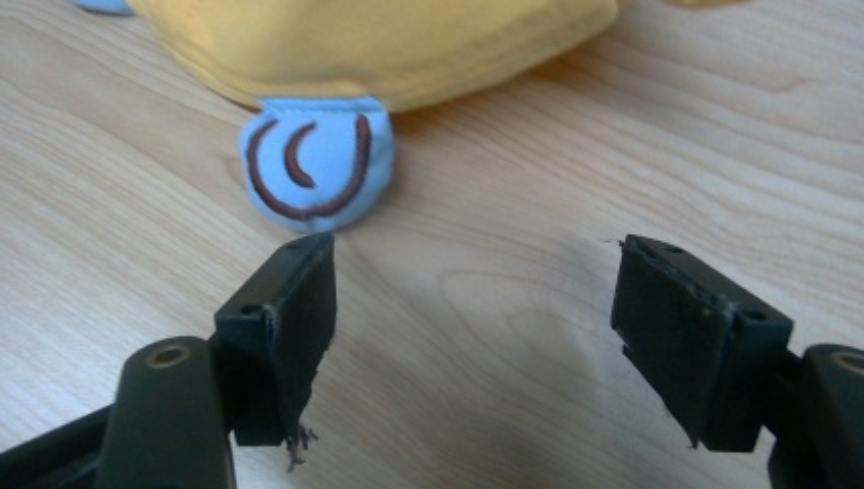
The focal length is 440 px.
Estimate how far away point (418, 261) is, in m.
0.125
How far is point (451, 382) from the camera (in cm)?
11.2
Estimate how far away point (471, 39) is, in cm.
9.3
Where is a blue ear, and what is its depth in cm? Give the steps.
Position in the image: (316, 141)
Edges: (245, 165), (392, 165)
Span in pixels = 392 - 245 = 147 px
Actual span: about 4.0 cm
Distance from the camera = focal length * actual span / span in pixels = 440 * 4.0 / 147 = 12.0 cm
